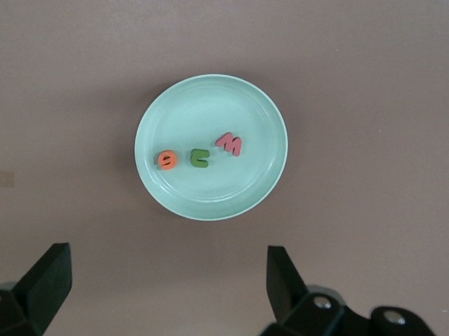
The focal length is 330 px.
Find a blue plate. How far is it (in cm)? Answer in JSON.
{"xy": [204, 107], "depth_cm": 44.0}
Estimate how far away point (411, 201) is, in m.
0.496
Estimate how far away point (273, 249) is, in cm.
14.2
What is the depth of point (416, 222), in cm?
50.5
